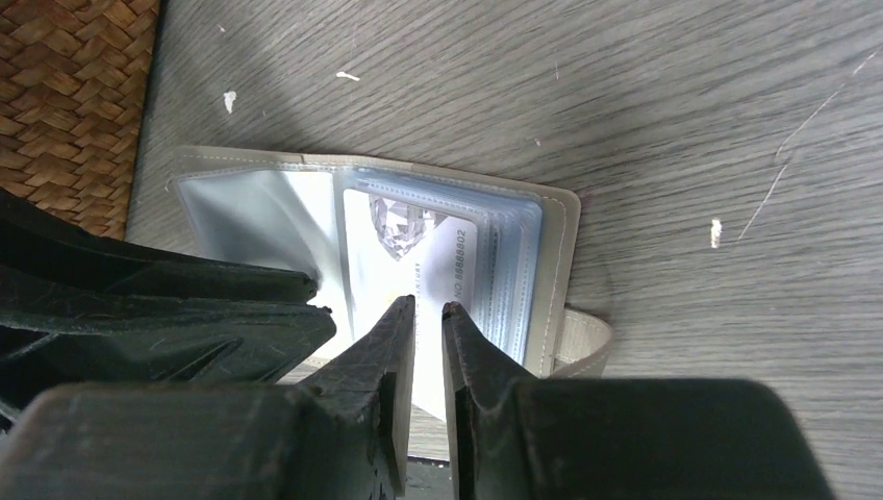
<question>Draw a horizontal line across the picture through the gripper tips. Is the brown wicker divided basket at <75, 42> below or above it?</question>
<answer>above</answer>
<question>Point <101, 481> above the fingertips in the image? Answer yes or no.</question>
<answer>no</answer>
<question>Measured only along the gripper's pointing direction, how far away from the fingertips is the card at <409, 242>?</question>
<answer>approx. 2.5 cm</answer>
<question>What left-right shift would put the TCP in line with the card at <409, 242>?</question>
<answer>left: 0.6 cm</answer>
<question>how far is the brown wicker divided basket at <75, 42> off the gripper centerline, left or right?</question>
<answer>left: 12.9 cm</answer>
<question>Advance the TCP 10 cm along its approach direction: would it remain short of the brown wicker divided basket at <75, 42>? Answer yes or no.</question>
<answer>no</answer>
